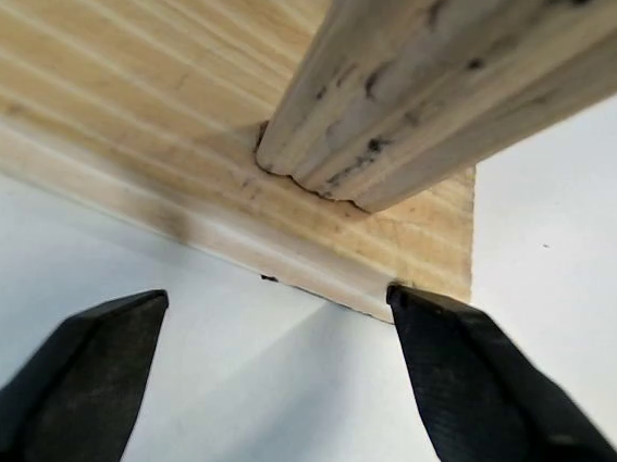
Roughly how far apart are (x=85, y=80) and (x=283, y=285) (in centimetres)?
8.3

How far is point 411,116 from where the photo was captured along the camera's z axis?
7.4 cm

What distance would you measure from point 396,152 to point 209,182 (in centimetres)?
5.1

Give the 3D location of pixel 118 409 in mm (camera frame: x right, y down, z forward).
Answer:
(-42, 39, 67)

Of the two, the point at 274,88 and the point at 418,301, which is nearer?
the point at 418,301

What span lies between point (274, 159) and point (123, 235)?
5.2cm

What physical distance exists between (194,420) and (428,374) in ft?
0.21

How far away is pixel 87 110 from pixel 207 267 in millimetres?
54

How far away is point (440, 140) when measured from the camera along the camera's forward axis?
3.06 inches

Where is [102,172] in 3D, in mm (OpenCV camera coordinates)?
(-55, -16, 88)

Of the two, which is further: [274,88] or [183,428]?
[274,88]

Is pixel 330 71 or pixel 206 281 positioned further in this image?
pixel 206 281

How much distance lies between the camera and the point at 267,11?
134mm

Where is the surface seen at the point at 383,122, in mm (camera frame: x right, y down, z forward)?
(16, -24, 77)

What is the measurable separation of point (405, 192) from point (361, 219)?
17mm

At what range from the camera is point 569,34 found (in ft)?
0.18

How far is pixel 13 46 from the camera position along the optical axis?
8.7cm

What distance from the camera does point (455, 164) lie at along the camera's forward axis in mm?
84

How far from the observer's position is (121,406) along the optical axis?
6.8cm

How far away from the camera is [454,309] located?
0.07m

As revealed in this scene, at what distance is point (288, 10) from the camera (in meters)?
0.14
